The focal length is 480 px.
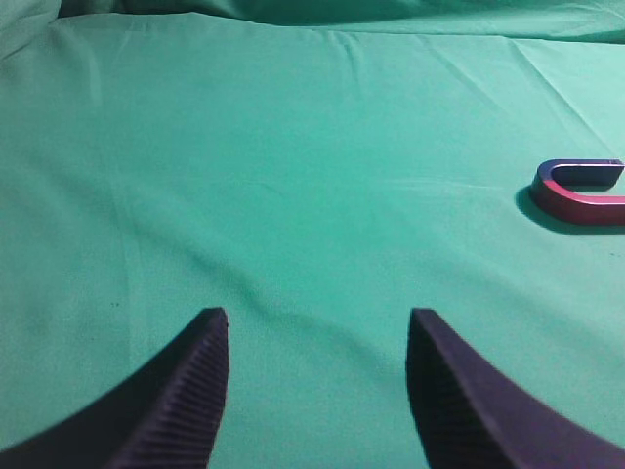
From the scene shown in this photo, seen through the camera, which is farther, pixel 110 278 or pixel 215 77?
pixel 215 77

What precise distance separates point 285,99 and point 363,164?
12.0 cm

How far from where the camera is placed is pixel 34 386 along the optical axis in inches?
8.27

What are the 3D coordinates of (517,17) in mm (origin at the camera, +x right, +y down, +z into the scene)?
(254, -250, 601)

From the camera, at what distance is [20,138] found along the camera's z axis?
360 millimetres

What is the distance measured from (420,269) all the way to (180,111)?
24.7 cm

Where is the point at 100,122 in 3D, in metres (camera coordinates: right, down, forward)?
(-0.169, -0.076, 0.385)

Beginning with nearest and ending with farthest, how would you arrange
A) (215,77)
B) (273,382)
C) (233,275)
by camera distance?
(273,382)
(233,275)
(215,77)

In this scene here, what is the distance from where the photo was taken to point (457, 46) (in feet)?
1.788

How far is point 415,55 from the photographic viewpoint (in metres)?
0.524

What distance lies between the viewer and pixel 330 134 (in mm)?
392

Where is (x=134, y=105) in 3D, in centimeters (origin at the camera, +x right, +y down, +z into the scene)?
(-15.1, -9.6, 41.0)

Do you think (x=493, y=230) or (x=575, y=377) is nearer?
(x=575, y=377)

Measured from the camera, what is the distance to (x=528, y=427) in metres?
0.071

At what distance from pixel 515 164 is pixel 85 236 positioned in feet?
1.003

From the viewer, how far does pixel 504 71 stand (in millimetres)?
499

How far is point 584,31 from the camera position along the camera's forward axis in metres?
0.593

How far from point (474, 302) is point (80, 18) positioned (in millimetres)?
541

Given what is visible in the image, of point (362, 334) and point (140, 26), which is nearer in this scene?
point (362, 334)

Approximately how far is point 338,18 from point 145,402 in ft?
1.933

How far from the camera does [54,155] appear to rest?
13.58 inches

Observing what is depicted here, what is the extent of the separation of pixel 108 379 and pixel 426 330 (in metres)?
0.166

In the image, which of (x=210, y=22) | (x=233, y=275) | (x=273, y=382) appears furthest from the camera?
(x=210, y=22)
